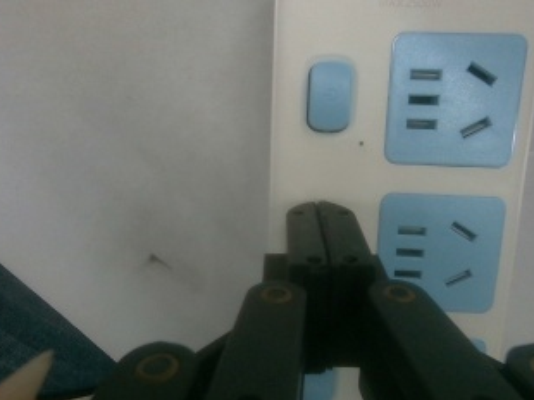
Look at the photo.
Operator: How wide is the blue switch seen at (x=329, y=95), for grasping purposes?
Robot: 12 millimeters
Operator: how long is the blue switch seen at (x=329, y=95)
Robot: 18 millimeters
